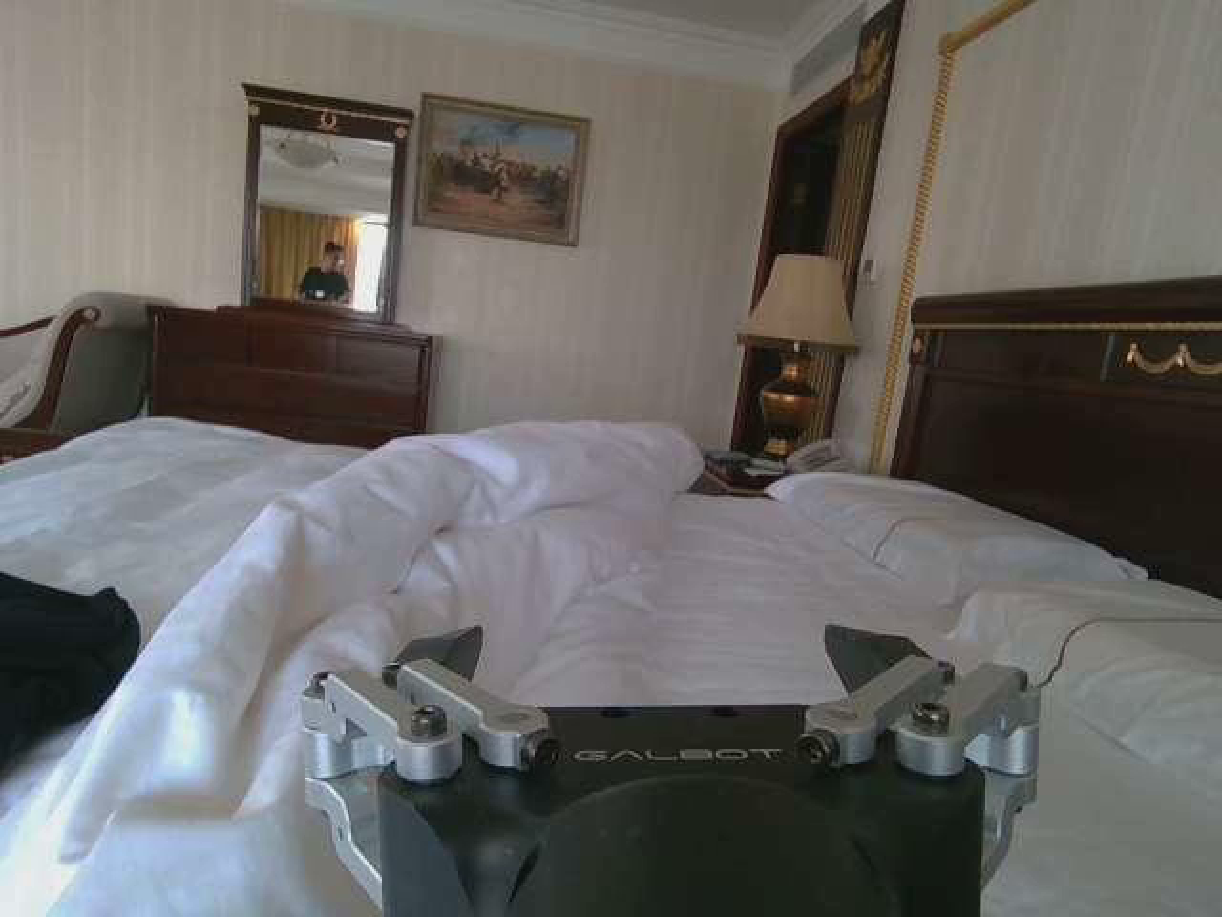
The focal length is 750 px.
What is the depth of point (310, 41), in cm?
339.0
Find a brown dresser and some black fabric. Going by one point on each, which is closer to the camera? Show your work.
Brown dresser: at (308, 377), depth ~ 320.2 cm
Black fabric: at (69, 644), depth ~ 62.4 cm
Compare the depths: 62.4 < 320.2
Answer: black fabric
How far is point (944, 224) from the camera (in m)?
2.22
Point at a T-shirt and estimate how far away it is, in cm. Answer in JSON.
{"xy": [319, 285], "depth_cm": 356.6}
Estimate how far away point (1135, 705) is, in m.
0.87
